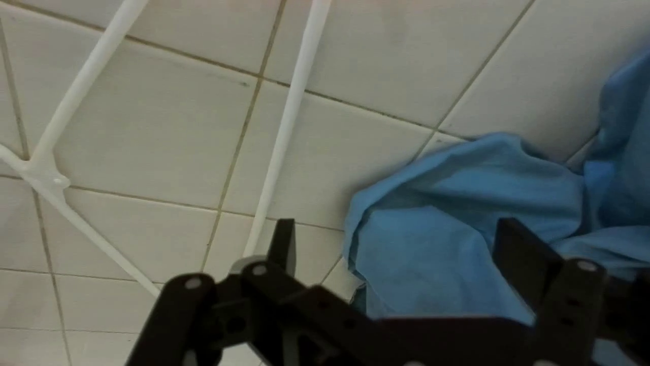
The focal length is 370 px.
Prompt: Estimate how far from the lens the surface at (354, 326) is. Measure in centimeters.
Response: 8 cm

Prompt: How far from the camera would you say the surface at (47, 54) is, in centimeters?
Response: 17 cm

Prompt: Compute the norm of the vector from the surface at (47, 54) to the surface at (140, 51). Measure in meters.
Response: 0.04 m

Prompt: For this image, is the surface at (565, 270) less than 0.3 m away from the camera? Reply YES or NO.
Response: YES

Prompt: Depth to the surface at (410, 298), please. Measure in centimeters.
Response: 24 cm

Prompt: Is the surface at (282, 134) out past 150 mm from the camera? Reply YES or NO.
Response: YES

